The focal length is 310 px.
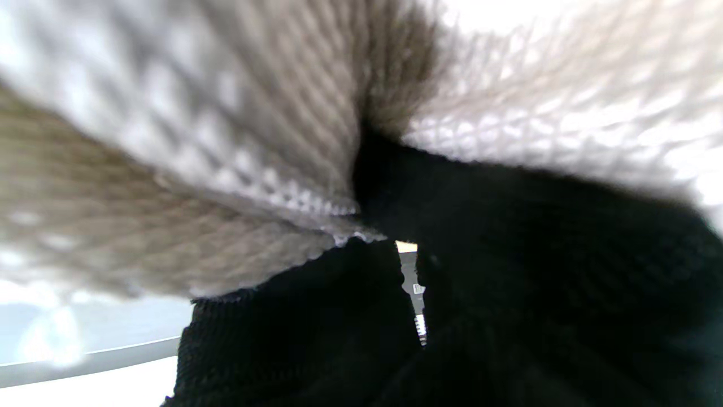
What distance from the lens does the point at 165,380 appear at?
434 millimetres

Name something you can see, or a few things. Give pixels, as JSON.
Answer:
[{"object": "waffle-textured cloth", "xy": [214, 141]}]

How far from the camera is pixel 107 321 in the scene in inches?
17.06

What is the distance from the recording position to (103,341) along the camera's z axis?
0.43m

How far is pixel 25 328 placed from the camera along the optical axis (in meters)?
0.40

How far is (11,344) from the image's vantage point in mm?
392

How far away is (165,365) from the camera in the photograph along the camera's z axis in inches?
17.52

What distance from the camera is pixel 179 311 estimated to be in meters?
0.46
